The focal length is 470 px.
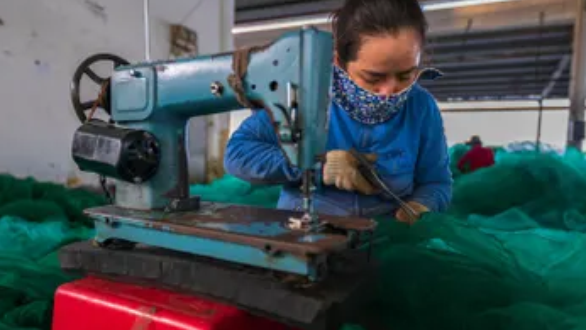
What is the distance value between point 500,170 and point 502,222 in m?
0.83

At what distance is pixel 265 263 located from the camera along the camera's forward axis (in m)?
0.82

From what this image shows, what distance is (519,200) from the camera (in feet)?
9.00

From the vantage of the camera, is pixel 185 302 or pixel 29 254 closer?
pixel 185 302

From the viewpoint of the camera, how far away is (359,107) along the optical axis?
4.78 ft

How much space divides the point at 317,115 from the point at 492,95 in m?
21.4

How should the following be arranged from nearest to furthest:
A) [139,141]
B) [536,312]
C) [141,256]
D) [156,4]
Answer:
[536,312] < [141,256] < [139,141] < [156,4]

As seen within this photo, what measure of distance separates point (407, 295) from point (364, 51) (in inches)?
27.9

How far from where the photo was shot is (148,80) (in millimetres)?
1154

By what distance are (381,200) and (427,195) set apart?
0.15m

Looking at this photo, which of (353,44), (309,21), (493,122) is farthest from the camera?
(493,122)

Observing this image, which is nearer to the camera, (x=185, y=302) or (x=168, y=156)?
(x=185, y=302)

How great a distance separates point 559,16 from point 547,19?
338mm

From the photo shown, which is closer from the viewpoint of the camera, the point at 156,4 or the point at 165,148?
the point at 165,148

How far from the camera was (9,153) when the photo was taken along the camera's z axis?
10.4ft

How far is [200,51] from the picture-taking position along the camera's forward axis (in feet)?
17.3

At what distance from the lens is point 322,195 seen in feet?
4.96

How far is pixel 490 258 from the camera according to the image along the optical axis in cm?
101

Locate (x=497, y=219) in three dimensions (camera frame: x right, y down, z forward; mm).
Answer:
(971, 260, 2187)

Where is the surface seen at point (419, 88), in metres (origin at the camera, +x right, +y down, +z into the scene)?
(0.42, -0.25, 1.58)

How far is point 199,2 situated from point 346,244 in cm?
491

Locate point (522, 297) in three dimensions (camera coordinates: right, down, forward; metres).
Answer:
(0.42, 0.24, 0.83)

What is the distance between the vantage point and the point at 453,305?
2.67ft
